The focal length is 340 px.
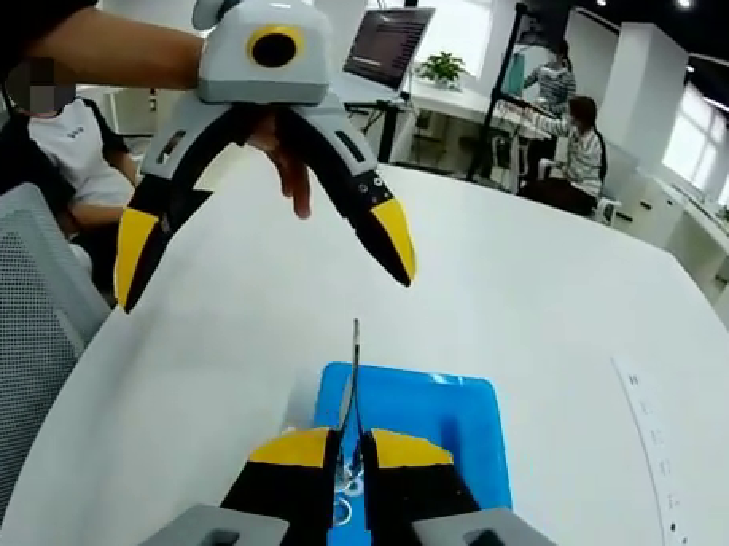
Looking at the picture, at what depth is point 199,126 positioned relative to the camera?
0.521 ft

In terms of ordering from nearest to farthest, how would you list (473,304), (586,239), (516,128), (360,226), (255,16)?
1. (255,16)
2. (360,226)
3. (473,304)
4. (586,239)
5. (516,128)

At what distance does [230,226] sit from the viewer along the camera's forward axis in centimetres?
41.2

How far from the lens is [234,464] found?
0.19 m

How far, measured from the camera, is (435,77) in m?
2.61

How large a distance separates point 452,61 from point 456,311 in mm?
3046

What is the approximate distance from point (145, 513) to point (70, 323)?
19.9 cm

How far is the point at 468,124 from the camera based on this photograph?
7.975ft

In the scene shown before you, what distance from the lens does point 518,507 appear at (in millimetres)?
192

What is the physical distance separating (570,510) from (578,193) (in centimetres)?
200.3

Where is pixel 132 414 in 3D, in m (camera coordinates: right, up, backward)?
(-0.178, -0.109, -0.197)

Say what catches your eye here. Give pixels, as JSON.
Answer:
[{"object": "tweezers", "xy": [352, 386]}]

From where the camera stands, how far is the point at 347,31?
3.12m

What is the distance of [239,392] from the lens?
0.24 meters

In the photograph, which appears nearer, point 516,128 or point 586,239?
point 586,239

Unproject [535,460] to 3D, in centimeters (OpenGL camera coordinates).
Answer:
(14.6, -15.8, -22.5)

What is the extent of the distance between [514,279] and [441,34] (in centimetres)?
400.8

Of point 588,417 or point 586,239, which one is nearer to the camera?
point 588,417
